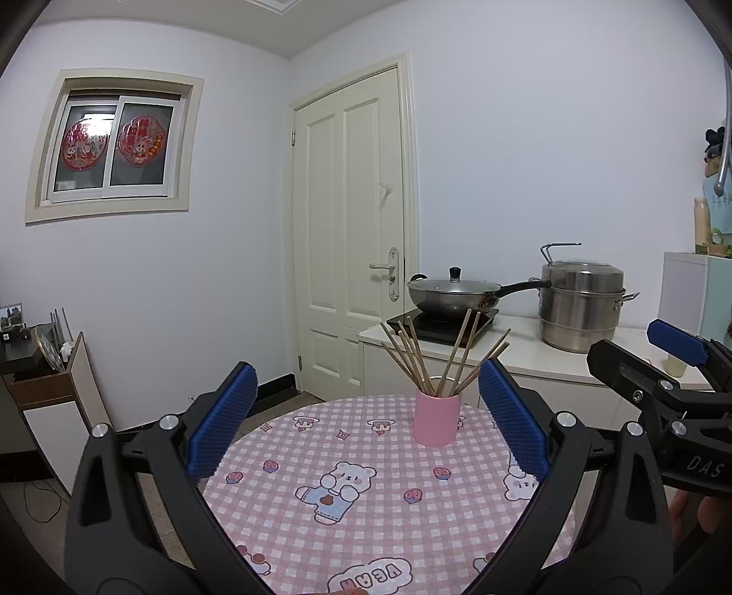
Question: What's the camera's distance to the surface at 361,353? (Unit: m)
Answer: About 0.869 metres

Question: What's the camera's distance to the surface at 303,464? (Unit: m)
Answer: About 0.386 metres

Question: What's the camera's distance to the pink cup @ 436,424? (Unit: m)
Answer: About 0.421 metres

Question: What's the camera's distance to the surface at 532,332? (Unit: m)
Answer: About 0.808 metres

